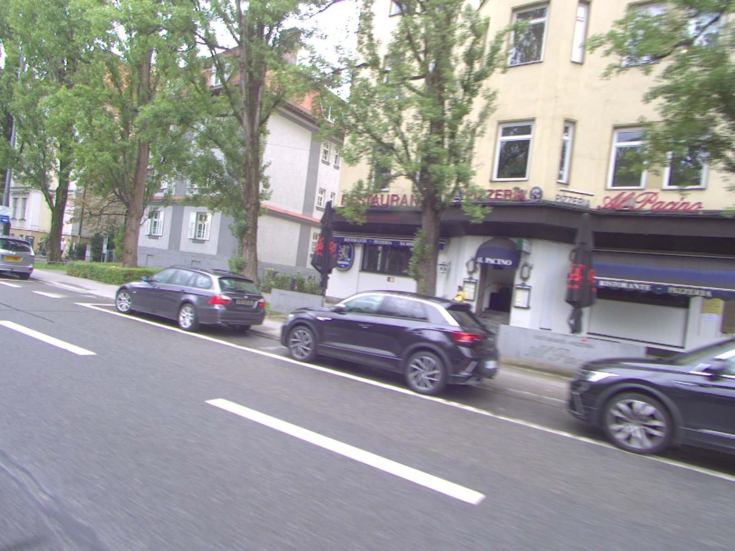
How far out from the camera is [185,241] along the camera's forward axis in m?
31.4

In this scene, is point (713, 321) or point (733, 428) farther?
point (713, 321)

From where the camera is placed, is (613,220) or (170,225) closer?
(613,220)

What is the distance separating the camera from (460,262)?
1838cm

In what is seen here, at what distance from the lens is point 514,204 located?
51.3ft

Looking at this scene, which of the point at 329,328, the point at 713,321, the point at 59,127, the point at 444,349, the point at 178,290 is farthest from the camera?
the point at 59,127

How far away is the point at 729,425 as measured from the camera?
4919mm

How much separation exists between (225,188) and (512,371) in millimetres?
12743

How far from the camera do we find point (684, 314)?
1487 cm

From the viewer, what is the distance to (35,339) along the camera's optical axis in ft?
24.1

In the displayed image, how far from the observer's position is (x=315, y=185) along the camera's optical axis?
33663mm

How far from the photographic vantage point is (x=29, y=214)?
143ft

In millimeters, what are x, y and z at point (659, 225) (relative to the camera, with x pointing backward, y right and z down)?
(-14372, 9367, -1530)

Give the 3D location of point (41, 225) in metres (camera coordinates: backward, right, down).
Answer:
(-43.69, -30.87, -4.57)

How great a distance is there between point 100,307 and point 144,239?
77.8ft

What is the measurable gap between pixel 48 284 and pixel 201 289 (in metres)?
11.2

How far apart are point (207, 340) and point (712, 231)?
14591 mm

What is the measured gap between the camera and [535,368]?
10.6m

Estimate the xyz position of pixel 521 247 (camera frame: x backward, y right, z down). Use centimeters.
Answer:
(-1558, 531, -93)

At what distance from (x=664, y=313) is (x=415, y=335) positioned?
40.4 ft

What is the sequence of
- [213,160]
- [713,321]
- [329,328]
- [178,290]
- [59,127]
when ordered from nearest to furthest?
[329,328], [178,290], [713,321], [213,160], [59,127]

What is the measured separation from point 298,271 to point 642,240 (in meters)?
19.0

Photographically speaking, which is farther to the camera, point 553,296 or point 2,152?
point 2,152
